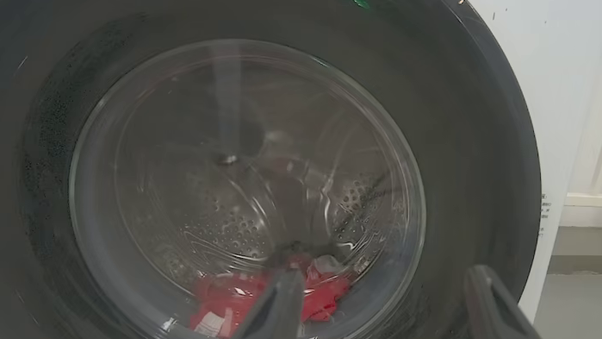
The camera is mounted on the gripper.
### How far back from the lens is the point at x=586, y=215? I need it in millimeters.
Somewhere near 1473 mm.

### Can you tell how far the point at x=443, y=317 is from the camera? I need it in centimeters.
The camera is 35.5 cm from the point at x=443, y=317.

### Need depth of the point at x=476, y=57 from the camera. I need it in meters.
0.292 m or so.

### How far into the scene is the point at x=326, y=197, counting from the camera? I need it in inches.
16.7 in.

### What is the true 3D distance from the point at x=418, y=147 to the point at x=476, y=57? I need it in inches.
Somewhere around 3.1 in.

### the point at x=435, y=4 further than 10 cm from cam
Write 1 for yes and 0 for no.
1

